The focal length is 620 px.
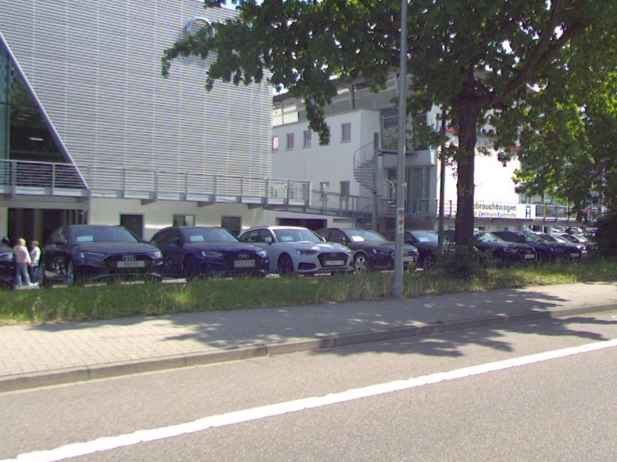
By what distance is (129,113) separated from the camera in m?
28.7

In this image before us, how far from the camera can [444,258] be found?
14606mm

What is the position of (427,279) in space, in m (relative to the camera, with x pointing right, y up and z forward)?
(2.69, -1.05, 13.77)

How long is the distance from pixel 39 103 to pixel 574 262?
71.3 ft

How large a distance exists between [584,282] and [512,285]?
7.97ft

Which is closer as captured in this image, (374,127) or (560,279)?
(560,279)

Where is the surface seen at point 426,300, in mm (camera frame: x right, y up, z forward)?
(2142, -1215, 11148)

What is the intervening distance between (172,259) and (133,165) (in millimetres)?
14983

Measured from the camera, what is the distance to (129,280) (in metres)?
11.2

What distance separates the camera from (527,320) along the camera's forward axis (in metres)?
9.96

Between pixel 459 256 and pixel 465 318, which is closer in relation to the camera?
pixel 465 318

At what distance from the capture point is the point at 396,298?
1133cm

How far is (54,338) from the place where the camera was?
750cm

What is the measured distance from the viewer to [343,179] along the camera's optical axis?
143ft

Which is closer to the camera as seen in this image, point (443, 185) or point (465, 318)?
point (465, 318)

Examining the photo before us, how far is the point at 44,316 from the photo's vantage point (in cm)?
861

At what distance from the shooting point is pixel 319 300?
35.4 ft

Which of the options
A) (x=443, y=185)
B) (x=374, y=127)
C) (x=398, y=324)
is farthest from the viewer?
(x=374, y=127)

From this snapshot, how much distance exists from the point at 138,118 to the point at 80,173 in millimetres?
3527

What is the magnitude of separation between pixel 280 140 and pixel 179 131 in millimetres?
21236

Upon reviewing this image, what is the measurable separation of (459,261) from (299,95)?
587 cm

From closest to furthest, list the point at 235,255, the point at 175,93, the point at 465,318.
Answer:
the point at 465,318, the point at 235,255, the point at 175,93

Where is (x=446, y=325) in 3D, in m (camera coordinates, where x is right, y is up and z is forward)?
(2.07, -1.36, 9.11)
